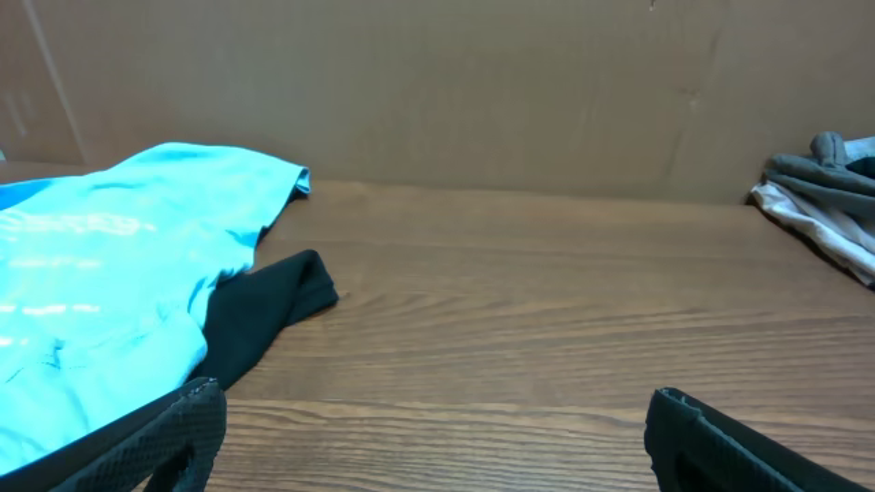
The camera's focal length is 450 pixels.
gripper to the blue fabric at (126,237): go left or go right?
left

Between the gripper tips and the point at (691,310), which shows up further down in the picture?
the gripper tips

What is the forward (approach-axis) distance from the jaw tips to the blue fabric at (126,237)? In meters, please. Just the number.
0.293

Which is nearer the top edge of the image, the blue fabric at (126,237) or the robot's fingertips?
the blue fabric at (126,237)

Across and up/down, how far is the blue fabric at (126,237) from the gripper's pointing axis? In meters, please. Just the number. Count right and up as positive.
[-0.286, -0.096]

